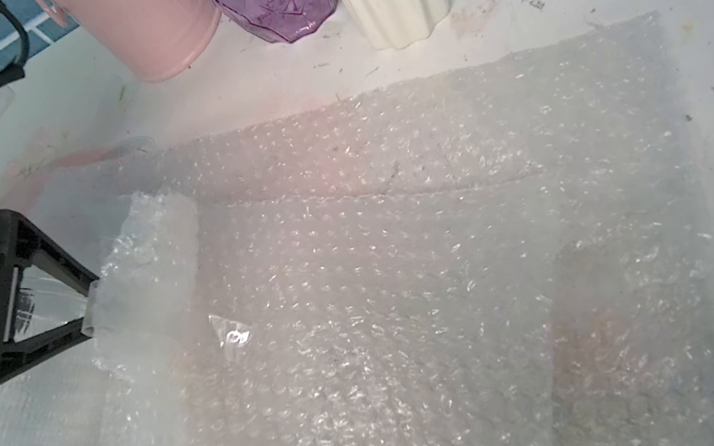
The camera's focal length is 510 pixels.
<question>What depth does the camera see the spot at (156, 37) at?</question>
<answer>~15.1 in.</answer>
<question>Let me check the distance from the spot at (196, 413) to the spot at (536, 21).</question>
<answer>~10.5 in.</answer>
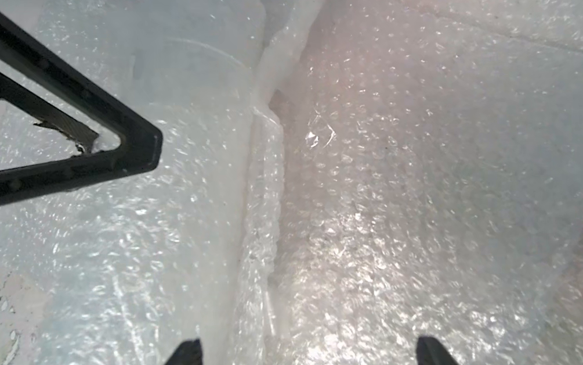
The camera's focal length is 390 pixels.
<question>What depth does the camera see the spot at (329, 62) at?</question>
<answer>~10.0 in.</answer>
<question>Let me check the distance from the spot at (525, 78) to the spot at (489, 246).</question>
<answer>~3.4 in.</answer>
